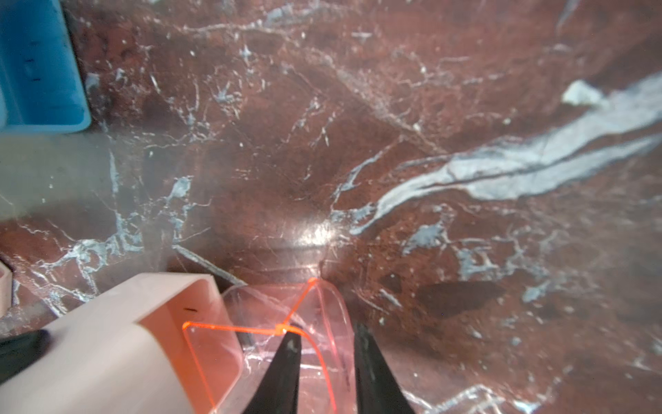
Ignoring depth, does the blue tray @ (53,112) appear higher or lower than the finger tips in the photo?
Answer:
Higher
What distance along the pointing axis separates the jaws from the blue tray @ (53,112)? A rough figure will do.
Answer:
About 2 in
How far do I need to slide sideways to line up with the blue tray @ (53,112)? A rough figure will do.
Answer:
Left: 5 in
